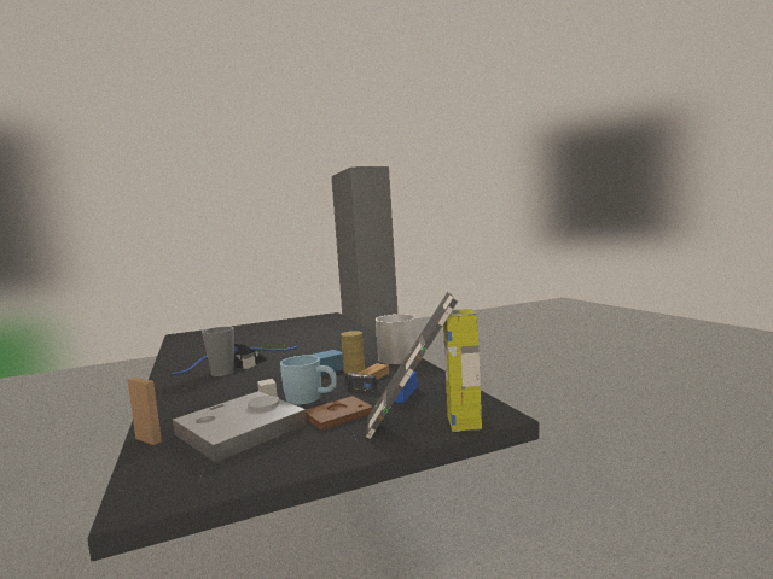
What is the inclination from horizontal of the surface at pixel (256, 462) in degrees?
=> ~0 degrees
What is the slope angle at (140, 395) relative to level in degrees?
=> ~89 degrees
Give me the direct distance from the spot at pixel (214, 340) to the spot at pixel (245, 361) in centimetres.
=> ~9.4cm
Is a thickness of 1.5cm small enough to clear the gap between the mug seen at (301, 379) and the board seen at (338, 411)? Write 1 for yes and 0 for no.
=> 1
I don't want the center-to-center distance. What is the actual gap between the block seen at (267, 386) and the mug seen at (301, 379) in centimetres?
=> ~1.9cm
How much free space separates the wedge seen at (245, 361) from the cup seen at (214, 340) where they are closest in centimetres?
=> ~1.1cm
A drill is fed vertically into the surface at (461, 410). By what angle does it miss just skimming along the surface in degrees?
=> ~0 degrees
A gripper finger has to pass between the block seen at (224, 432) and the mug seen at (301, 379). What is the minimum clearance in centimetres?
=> ~3.2cm
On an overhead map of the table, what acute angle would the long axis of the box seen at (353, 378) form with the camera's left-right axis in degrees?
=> ~33 degrees
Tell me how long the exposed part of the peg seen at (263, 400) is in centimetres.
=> ~0.7cm
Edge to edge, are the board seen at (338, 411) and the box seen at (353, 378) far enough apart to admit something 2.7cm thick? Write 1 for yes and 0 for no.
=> 1
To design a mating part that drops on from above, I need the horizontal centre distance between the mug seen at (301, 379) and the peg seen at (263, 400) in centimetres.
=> ~10.2cm
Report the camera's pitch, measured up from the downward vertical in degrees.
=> ~82 degrees
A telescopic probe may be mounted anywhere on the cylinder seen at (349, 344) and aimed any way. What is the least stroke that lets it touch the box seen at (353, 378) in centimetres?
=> ~6.2cm
